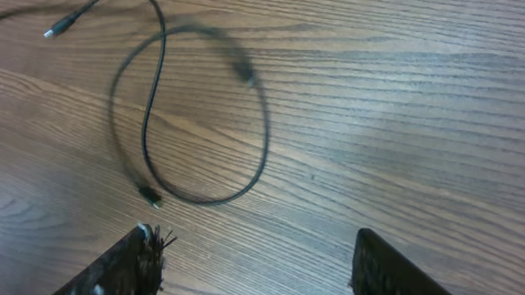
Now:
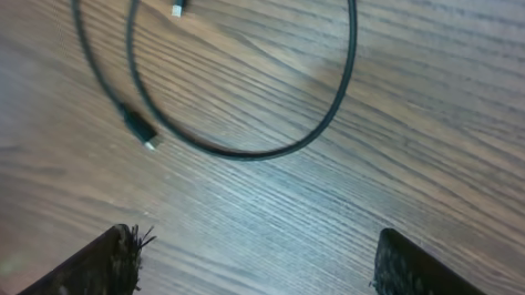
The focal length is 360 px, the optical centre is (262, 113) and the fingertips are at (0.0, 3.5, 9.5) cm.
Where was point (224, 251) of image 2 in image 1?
[210, 281]
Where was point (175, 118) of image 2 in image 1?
[173, 183]
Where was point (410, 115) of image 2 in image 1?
[311, 159]
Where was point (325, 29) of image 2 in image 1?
[254, 115]
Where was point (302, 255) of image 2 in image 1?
[263, 273]
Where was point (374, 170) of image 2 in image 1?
[297, 198]
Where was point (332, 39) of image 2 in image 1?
[259, 120]
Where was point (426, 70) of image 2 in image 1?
[314, 131]
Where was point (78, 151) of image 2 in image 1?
[108, 219]
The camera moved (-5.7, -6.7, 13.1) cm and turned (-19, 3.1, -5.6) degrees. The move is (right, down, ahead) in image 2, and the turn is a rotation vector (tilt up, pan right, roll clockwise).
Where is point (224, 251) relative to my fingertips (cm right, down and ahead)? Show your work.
In image 1: (210, 281)
Lens distortion: small
With the camera's turn undone = (210, 281) rotated by (19, -3.1, 5.6) degrees = (186, 146)
Shift in y = 146 - 251 = -105 px
Pixels from centre = 146 - 113 = 33 px
Depth = (focal length * move down - pixels from centre * move ahead) / shift = (360 * (-6.7) - 33 * 13.1) / (-105) = (-2412 - 432.3) / (-105) = -2844.3 / (-105) = 27.1 cm
Right of the camera = (x - centre x) * depth / focal length = (224 - 262) * 27.1 / 360 = -2.9 cm
Down from the camera = (y - centre y) * depth / focal length = (251 - 113) * 27.1 / 360 = 10.4 cm
Offset = (right, down, depth) - fingertips = (-2.9, 10.4, 27.1) - (0.0, 3.5, 9.5) = (-2.9, 6.9, 17.6) cm
Between the fingers? no
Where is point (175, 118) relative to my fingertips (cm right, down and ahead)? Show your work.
In image 1: (173, 183)
Lens distortion: small
With the camera's turn undone = (173, 183) rotated by (19, -3.1, 5.6) degrees = (152, 53)
Shift in y = 53 - 118 = -65 px
Pixels from centre = 53 - 113 = -60 px
Depth = (focal length * move down - pixels from centre * move ahead) / shift = (360 * (-6.7) - (-60) * 13.1) / (-65) = (-2412 - (-786)) / (-65) = -1626 / (-65) = 25.0 cm
Right of the camera = (x - centre x) * depth / focal length = (175 - 262) * 25.0 / 360 = -6.0 cm
Down from the camera = (y - centre y) * depth / focal length = (118 - 113) * 25.0 / 360 = 0.3 cm
Offset = (right, down, depth) - fingertips = (-6.0, 0.3, 25.0) - (0.0, 3.5, 9.5) = (-6.0, -3.2, 15.5) cm
Between the fingers? no
